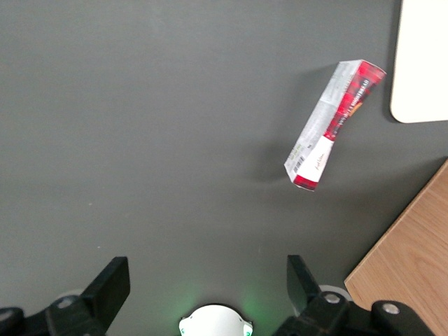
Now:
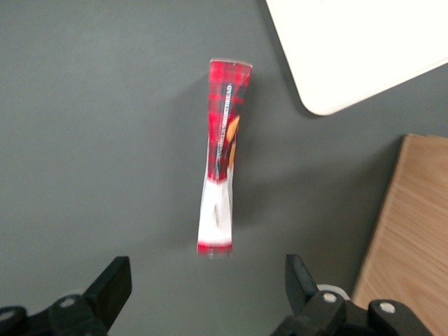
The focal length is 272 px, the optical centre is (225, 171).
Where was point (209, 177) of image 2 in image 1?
[326, 134]
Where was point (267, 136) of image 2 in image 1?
[354, 123]
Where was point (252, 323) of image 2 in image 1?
[283, 254]
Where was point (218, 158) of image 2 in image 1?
[340, 124]
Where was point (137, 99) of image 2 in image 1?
[279, 64]
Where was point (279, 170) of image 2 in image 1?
[352, 150]
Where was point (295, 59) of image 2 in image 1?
[399, 76]
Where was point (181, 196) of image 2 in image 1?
[277, 144]
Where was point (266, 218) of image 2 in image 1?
[327, 181]
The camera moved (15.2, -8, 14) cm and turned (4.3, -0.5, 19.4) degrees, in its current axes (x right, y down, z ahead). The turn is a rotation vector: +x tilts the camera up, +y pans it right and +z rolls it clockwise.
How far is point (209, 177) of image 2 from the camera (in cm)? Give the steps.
Match in image 1: (326, 134)
Lens distortion: small
Corrected for the turn = (326, 134) rotated by (-4.3, 0.5, -19.4) degrees = (313, 123)
Shift in x = 313 - 209 = 104 px
Pixels from centre = 313 - 225 = 88 px
Depth = (focal length * move right - pixels from centre * move ahead) / shift = (272 * 15.2 - 88 * 14) / 104 = (4134.4 - 1232) / 104 = 2902.4 / 104 = 27.9 cm
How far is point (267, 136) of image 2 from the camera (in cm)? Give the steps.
Match in image 1: (354, 123)
Lens distortion: small
Corrected for the turn = (354, 123) rotated by (-4.3, 0.5, -19.4) degrees = (335, 103)
Shift in x = 335 - 267 = 68 px
Pixels from centre = 335 - 225 = 110 px
Depth = (focal length * move right - pixels from centre * move ahead) / shift = (272 * 15.2 - 110 * 14) / 68 = (4134.4 - 1540) / 68 = 2594.4 / 68 = 38.2 cm
